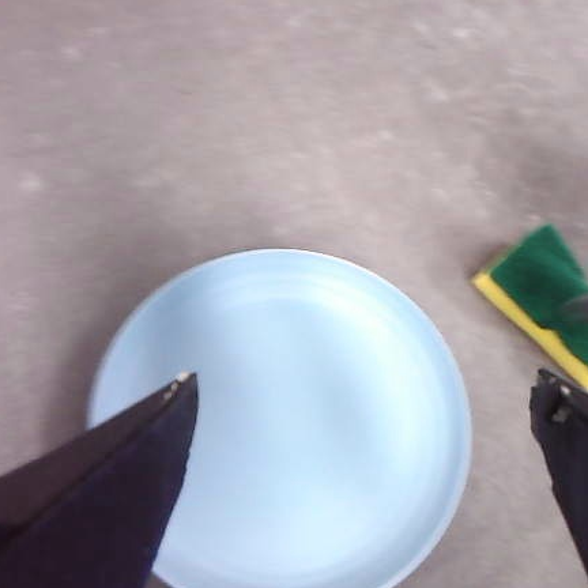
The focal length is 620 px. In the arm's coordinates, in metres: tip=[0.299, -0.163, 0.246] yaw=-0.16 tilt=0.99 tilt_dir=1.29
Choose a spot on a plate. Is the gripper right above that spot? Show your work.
Plate: at (330, 460)
Going straight down, the gripper lands: below the image
Error right in the image ≈ 0.018 m
Error up in the image ≈ 0.068 m
Image right, in the arm's axes = (cos(yaw), sin(yaw)) = (cos(-0.16), sin(-0.16)) = (0.987, -0.159)
Image up, in the arm's axes = (-sin(yaw), cos(yaw)) = (0.159, 0.987)
Move = error right × image right + error up × image up = 0.018 × (0.987, -0.159) + 0.068 × (0.159, 0.987) = (0.029, 0.064) m
Goal = tip + move = (0.299, -0.163) + (0.029, 0.064) = (0.328, -0.099) m
Length of the move = √(0.029² + 0.064²) = 0.070 m
Lined up (within 0.02 m)? 0.070 ≥ 0.02, so no
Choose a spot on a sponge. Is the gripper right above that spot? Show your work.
Sponge: at (538, 276)
Going straight down, the gripper lands: below the image
Error right in the image ≈ 0.149 m
Error up in the image ≈ 0.186 m
Image right, in the arm's axes = (cos(yaw), sin(yaw)) = (cos(-0.16), sin(-0.16)) = (0.987, -0.159)
Image up, in the arm's axes = (-sin(yaw), cos(yaw)) = (0.159, 0.987)
Move = error right × image right + error up × image up = 0.149 × (0.987, -0.159) + 0.186 × (0.159, 0.987) = (0.177, 0.160) m
Goal = tip + move = (0.299, -0.163) + (0.177, 0.160) = (0.476, -0.003) m
Length of the move = √(0.177² + 0.160²) = 0.239 m
Lined up (within 0.02 m)? 0.239 ≥ 0.02, so no
